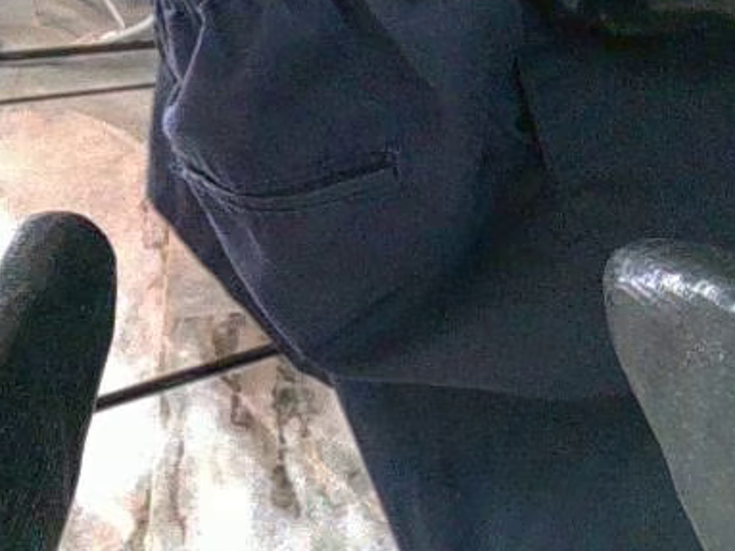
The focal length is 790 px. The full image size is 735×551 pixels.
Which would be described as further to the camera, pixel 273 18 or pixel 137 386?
pixel 137 386

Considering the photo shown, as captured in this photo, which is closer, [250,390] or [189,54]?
[189,54]

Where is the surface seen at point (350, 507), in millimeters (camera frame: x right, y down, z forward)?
(-21, 252, 863)

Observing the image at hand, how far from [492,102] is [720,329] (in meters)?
0.163

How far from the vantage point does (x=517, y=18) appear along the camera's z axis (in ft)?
0.706

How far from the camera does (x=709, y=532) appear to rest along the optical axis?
3.26 inches

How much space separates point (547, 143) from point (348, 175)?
6.4cm

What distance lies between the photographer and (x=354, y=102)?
0.233 m

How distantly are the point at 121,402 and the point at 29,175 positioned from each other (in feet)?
1.424

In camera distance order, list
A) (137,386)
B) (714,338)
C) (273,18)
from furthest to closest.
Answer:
(137,386) → (273,18) → (714,338)

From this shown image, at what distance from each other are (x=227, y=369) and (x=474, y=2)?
2.540 feet

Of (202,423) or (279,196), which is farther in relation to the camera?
(202,423)

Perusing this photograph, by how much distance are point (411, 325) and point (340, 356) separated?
0.032 meters

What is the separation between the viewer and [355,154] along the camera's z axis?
0.799 ft

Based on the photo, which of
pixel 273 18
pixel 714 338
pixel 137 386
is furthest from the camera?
pixel 137 386

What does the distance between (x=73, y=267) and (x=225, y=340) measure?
90.2 centimetres

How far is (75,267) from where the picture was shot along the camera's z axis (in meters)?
0.085

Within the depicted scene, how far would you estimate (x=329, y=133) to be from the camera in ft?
0.787

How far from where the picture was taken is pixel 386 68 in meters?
0.225

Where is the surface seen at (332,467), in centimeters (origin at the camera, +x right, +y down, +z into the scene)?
(-4.2, 21.6, 89.0)

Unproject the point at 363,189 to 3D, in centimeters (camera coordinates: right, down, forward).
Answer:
(-0.2, -2.8, 24.9)

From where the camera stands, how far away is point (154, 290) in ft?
3.262

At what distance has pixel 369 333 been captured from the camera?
30.0 cm
